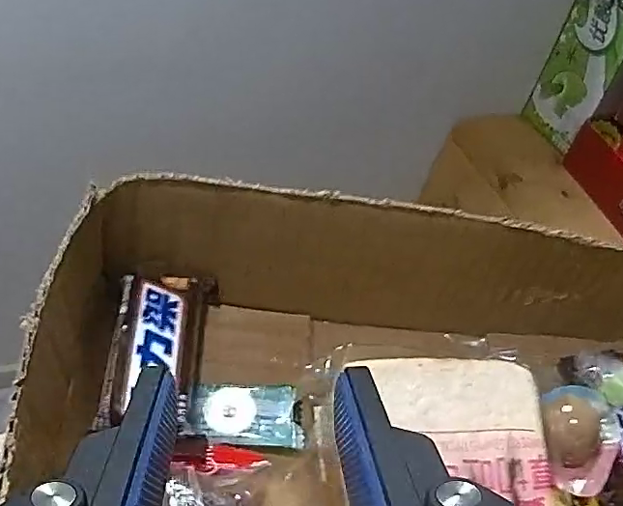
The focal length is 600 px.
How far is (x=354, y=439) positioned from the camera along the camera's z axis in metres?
0.098

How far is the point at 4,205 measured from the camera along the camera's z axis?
596 millimetres

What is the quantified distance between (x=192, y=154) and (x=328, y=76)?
0.180 m

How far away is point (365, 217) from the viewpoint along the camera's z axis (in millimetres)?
218

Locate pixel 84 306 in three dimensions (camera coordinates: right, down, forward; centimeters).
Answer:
(-7.7, 1.9, 19.2)

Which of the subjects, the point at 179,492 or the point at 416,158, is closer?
the point at 179,492

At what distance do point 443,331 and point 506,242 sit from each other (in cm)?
5.2

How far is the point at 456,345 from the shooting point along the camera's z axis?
0.841 ft

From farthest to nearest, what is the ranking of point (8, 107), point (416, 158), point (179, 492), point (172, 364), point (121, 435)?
point (416, 158), point (8, 107), point (172, 364), point (179, 492), point (121, 435)

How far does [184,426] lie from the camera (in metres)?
0.194

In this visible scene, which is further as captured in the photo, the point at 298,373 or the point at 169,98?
the point at 169,98

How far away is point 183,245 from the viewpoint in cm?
21.8

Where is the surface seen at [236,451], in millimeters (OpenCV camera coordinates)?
(-24, 67, 192)

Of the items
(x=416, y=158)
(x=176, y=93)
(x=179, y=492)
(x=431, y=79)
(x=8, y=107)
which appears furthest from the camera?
(x=416, y=158)

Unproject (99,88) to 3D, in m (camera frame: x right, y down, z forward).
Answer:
(-0.207, -0.162, 0.543)

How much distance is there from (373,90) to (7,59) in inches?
16.81

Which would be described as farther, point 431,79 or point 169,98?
point 431,79

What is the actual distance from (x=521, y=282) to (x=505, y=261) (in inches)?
0.62

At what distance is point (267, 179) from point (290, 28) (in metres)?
0.218

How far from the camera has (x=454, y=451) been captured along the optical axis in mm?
184

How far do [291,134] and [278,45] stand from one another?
13.2 cm

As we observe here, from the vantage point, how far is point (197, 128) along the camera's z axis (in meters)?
0.640

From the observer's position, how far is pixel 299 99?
0.673 metres
